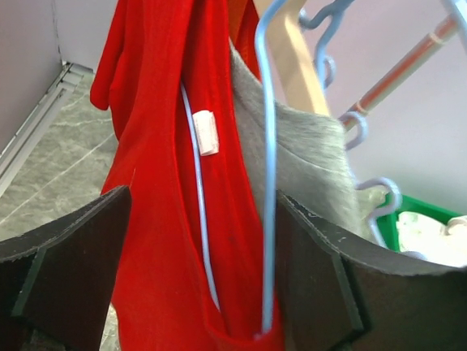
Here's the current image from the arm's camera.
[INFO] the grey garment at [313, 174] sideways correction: 0.045m to the right
